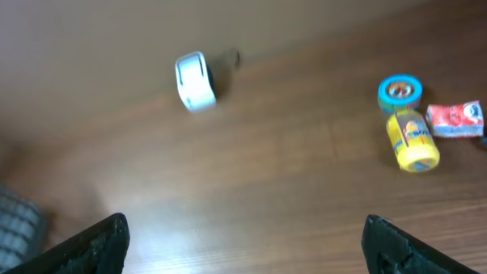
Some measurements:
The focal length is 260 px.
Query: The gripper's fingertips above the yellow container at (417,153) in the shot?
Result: No
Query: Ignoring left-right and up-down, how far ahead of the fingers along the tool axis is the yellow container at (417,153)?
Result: 27.1cm
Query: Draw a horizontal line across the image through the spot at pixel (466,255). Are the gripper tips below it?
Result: No
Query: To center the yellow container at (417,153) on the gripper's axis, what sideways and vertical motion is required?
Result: Right: 25.8cm and down: 12.4cm
